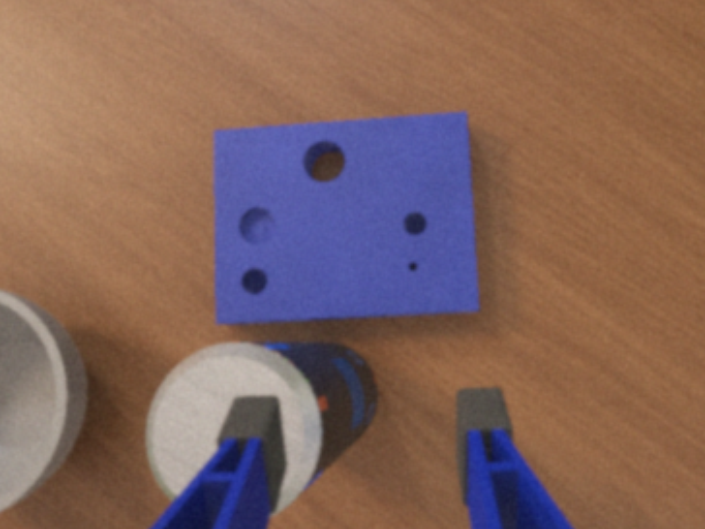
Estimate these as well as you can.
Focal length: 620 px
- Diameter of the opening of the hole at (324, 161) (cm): 2.1 cm
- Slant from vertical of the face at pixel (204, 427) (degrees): 90 degrees
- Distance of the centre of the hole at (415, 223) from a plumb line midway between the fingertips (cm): 7.5 cm
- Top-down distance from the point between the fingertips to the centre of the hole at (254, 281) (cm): 9.4 cm
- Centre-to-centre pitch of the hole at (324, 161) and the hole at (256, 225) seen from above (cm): 4.6 cm
